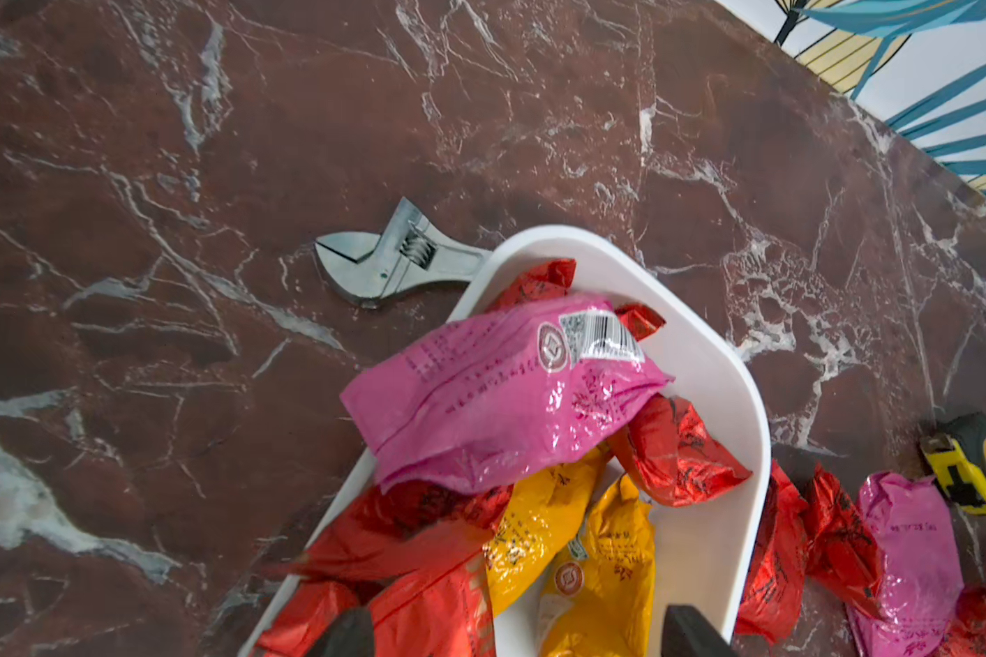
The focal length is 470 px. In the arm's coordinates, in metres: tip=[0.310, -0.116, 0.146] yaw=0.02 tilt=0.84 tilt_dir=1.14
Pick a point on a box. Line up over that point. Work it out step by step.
Box: at (709, 370)
Spot straight below the gripper: (420, 573)
Error right in the picture: about 0.143 m
Error up in the picture: about 0.081 m
Picture right, in the arm's axes = (cos(yaw), sin(yaw)) = (cos(0.02), sin(0.02)) = (1.000, 0.020)
Picture up, in the arm's axes = (-sin(yaw), cos(yaw)) = (-0.020, 1.000)
Move = error right * picture right + error up * picture up = 0.143 * (1.000, 0.020) + 0.081 * (-0.020, 1.000) = (0.141, 0.084) m
New position = tip + move = (0.310, -0.116) + (0.141, 0.084) = (0.451, -0.032) m
Distance to move = sqrt(0.141^2 + 0.084^2) = 0.164 m
Lined up before moving (within 0.02 m)? 0.164 >= 0.02, so no
